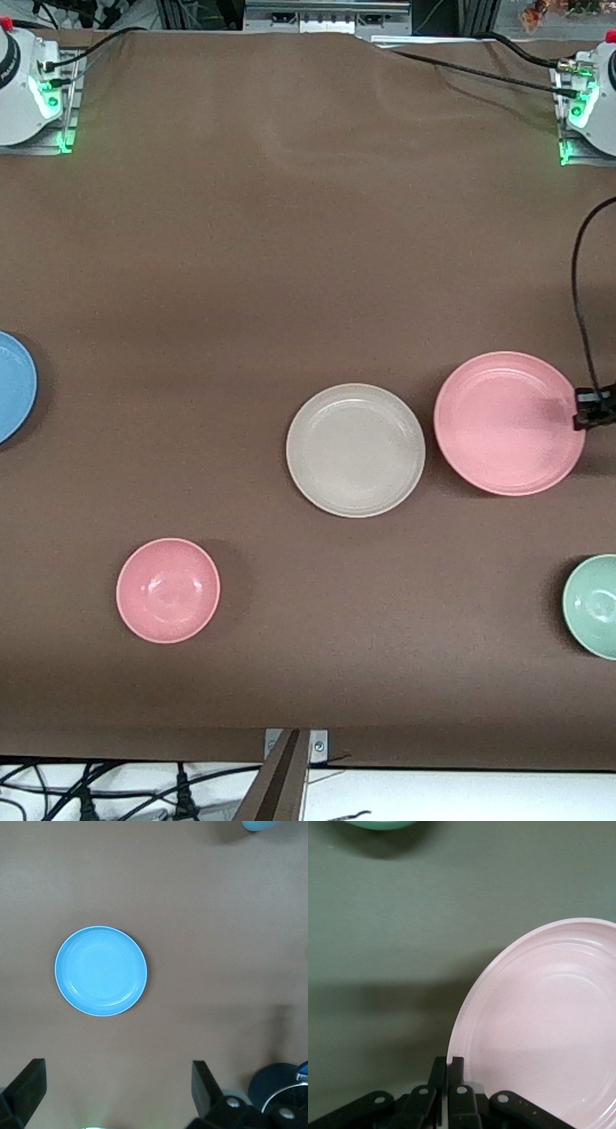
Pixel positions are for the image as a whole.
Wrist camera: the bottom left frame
**For alignment with the blue plate at (100, 970), what lateral step should the arm take? (in mm) Roughly is fine. Answer in JSON. Positive means right.**
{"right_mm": -66}

**Estimate how much forward motion is left before the fingertips come level with the blue plate at (100, 970). (in mm) Roughly is fine. Answer in JSON.**
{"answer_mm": 393}

**Using the camera on my hand, how far up or down is the blue plate at (100, 970) from where I point? (in mm) Roughly is fine. Answer in JSON. Use signs: + is up.**
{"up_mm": 26}

